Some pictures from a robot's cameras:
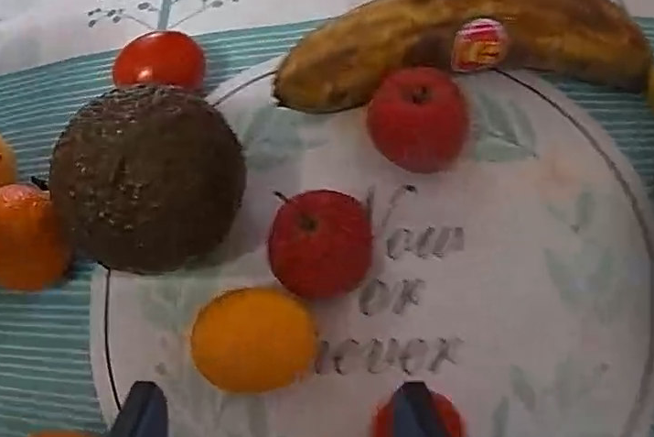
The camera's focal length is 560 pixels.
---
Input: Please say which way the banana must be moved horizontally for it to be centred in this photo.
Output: left
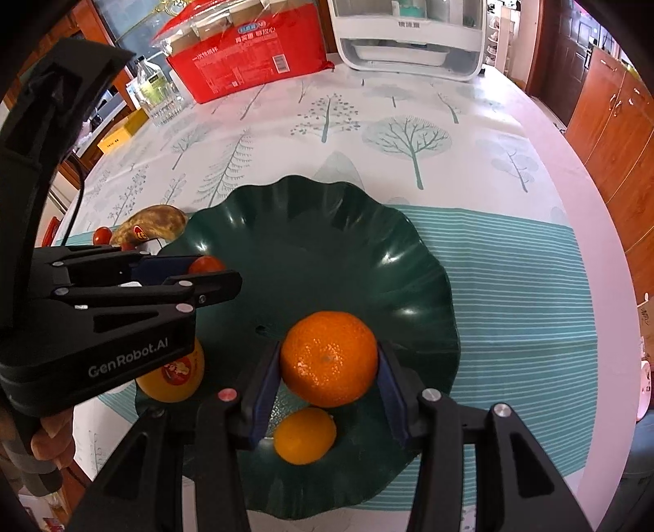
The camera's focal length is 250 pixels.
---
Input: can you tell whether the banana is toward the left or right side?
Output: left
